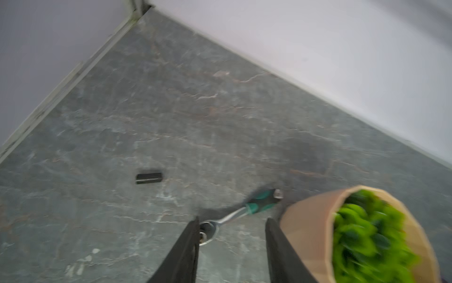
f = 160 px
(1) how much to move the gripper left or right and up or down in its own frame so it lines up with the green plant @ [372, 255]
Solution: 0.143 m to the right / 0.079 m down.
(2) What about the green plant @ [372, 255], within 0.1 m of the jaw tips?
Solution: No.
